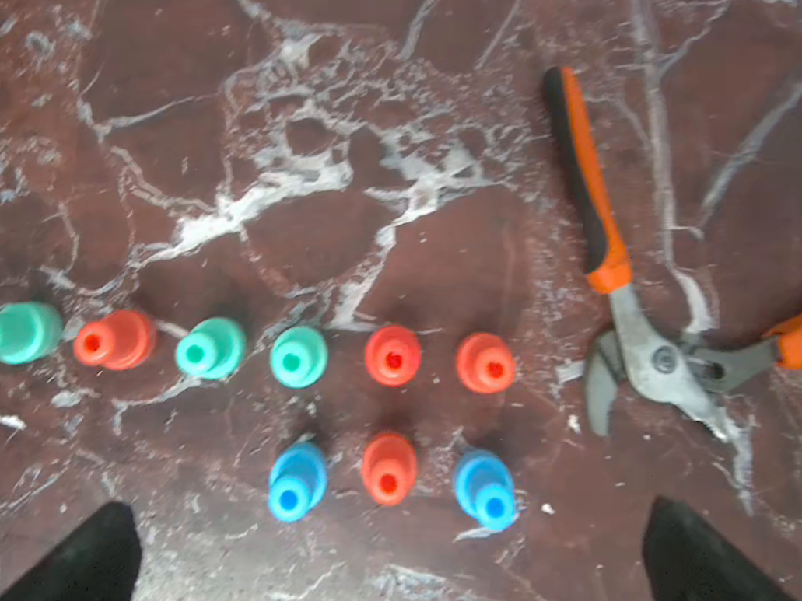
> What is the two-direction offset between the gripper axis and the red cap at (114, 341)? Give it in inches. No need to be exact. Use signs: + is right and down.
[-5, 2]
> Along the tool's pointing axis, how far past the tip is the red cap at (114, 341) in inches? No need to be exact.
5
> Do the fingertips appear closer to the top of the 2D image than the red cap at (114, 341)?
no
